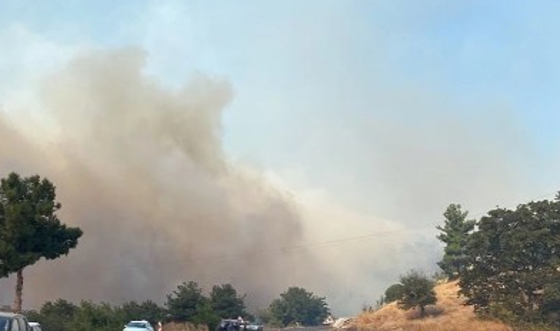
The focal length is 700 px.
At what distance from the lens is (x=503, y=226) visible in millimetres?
71322

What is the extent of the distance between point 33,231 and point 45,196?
103 inches

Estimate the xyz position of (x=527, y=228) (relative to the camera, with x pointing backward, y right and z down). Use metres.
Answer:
(-67.12, 23.14, 5.99)

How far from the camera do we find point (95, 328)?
5610cm

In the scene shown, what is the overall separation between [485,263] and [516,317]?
8.66m

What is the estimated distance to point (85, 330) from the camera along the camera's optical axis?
175ft

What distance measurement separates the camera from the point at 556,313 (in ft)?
201

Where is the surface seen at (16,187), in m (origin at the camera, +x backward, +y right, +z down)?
(-42.90, -16.35, 1.37)

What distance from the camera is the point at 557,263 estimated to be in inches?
2554

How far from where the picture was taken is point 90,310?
200ft

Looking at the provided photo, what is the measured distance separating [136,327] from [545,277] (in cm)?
3604

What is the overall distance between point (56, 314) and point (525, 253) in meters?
43.6

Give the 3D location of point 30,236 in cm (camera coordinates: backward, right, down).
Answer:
(-4207, -1518, 430)

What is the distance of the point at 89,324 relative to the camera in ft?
186

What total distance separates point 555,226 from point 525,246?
3571mm

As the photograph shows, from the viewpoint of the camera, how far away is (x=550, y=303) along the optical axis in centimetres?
6185

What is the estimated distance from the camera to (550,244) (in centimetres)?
6552
